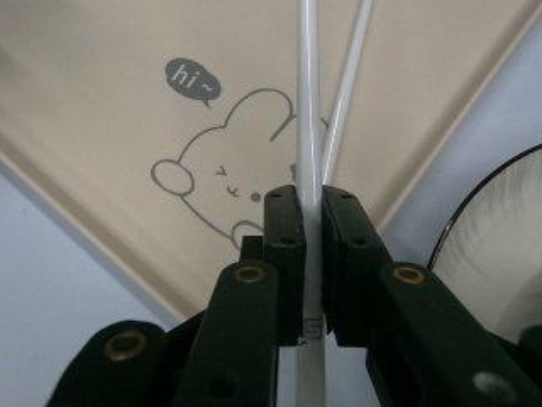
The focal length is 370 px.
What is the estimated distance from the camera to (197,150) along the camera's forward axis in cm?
17.2

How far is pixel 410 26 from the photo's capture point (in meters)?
0.185

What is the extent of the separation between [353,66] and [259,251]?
0.124m

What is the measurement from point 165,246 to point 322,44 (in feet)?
0.406

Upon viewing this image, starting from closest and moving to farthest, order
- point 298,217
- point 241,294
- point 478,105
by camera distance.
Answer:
1. point 241,294
2. point 298,217
3. point 478,105

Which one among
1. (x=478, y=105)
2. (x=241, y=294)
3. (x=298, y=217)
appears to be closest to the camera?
(x=241, y=294)

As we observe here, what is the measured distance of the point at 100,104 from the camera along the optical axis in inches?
7.07

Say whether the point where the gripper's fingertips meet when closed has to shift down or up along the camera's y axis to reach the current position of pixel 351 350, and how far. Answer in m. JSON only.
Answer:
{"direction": "down", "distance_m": 0.053}

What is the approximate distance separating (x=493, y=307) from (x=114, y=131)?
0.184m

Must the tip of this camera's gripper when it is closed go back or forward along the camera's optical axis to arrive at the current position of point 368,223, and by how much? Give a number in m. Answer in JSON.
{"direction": "back", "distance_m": 0.027}

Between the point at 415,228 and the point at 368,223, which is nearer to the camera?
the point at 368,223

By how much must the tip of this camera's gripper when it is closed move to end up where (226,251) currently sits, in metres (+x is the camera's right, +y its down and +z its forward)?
(-0.029, 0.014, 0.047)

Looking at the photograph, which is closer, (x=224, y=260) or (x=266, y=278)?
(x=266, y=278)

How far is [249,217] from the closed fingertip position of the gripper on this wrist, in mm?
54

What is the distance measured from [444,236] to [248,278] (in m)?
0.086

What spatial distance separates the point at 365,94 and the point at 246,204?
0.256 ft

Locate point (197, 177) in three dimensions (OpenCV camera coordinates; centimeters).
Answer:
(-3.3, -1.2, 16.8)

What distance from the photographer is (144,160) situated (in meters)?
0.171

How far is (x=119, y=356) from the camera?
0.055 m

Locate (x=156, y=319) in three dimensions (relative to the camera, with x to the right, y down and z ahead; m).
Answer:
(-0.048, 0.049, 0.154)

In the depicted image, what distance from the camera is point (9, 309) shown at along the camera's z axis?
0.158 metres

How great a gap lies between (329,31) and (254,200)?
3.77 inches

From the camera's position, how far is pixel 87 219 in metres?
0.162

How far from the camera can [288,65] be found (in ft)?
0.596

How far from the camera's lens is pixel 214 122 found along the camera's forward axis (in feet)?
0.574

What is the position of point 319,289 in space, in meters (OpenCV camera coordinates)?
(0.012, 0.022, 0.095)
